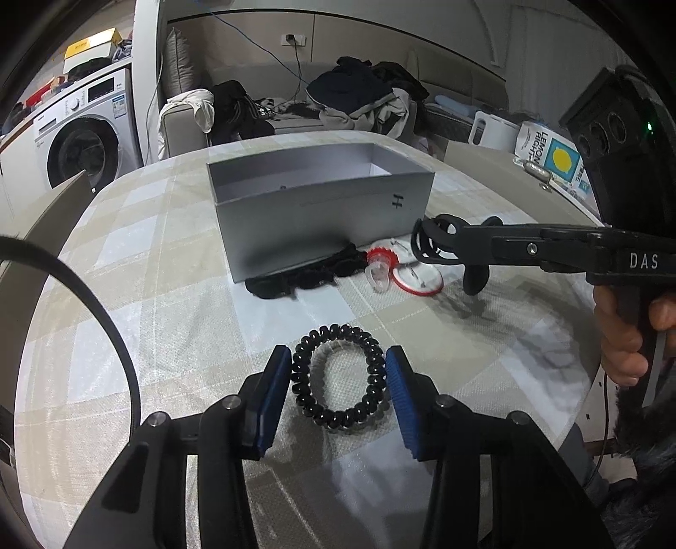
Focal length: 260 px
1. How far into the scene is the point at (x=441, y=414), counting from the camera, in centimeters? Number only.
7.1
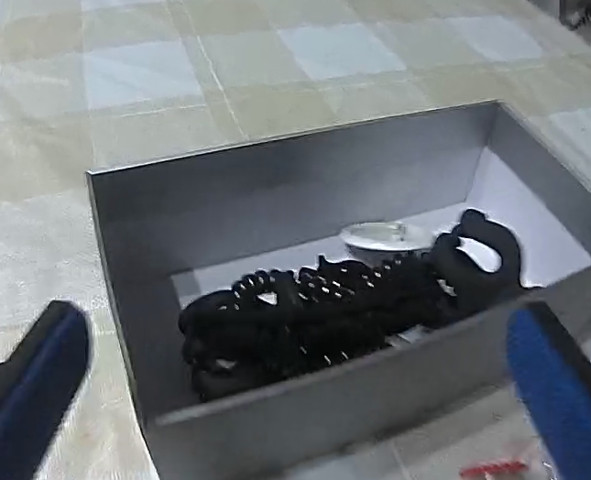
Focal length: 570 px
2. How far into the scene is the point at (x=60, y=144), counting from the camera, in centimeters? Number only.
29.5
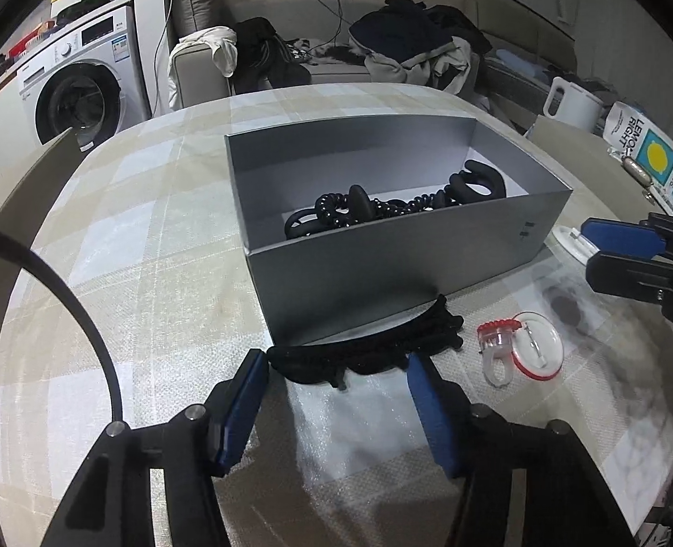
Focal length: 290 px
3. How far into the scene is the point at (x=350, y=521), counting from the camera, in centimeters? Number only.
8.1
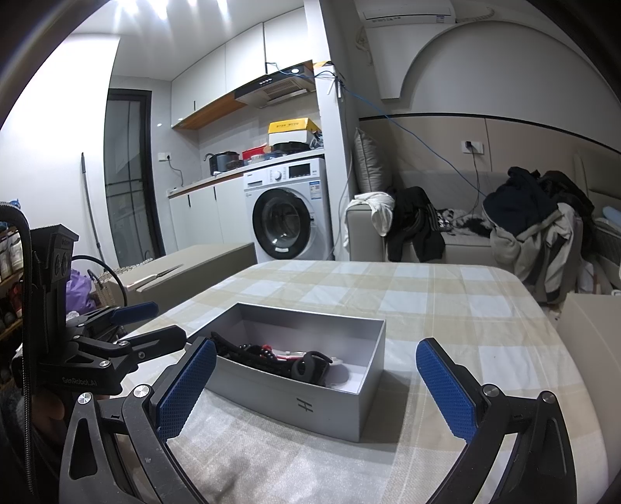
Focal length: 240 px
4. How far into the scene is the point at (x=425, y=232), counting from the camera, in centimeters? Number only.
112.0
